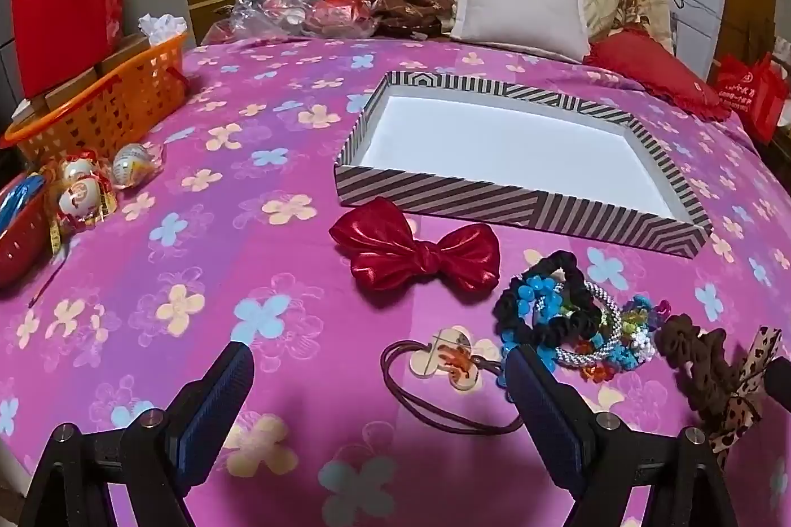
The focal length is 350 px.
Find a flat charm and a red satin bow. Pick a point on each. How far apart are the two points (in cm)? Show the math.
Flat charm: pixel (449, 359), depth ≈ 17.5 cm
Red satin bow: pixel (418, 255), depth ≈ 20.4 cm
Gap in the image plane ≈ 5.7 cm
Depth gap = 20.4 - 17.5 = 2.9 cm
Total distance = sqrt(gap in the image plane^2 + depth gap^2) = sqrt(5.7^2 + 2.9^2) = 6.4 cm
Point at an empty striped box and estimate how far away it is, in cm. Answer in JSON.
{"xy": [519, 216], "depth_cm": 23.6}
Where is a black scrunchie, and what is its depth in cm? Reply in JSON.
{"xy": [570, 314], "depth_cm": 17.7}
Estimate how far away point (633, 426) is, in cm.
14.1
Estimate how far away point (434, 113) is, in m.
0.37
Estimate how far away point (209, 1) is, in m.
0.94
